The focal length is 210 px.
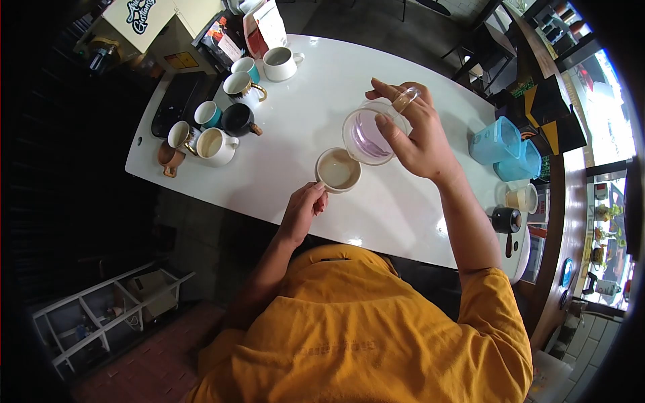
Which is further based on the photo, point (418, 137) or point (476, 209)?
point (476, 209)

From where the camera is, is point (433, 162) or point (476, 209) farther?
point (476, 209)

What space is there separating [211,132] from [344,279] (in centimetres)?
46.0

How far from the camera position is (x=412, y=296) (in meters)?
0.256

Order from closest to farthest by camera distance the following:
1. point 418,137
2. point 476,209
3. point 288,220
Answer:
point 418,137 < point 476,209 < point 288,220

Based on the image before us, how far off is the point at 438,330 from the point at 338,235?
327mm

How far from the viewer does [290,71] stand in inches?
18.21

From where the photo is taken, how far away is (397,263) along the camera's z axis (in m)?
1.520

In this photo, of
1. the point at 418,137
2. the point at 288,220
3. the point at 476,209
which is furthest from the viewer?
the point at 288,220

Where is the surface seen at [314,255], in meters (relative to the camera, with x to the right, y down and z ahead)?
(-0.023, 0.103, 0.440)

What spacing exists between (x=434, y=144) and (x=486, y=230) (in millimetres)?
168

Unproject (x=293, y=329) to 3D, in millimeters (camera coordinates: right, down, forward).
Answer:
(-38, 142, 210)

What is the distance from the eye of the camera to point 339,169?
39.1cm

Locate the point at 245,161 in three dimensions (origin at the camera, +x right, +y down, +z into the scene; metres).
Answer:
(-0.209, -0.121, 0.506)

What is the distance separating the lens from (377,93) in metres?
0.233

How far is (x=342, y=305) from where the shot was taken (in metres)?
0.246

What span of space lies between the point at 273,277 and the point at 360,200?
10.30 inches

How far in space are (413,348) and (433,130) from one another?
0.238m

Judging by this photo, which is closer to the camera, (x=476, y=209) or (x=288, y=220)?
(x=476, y=209)

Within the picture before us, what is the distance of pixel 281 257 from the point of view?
34.0cm

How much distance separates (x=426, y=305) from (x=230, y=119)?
560 millimetres

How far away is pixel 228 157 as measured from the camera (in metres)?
0.457

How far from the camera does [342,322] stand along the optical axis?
218mm
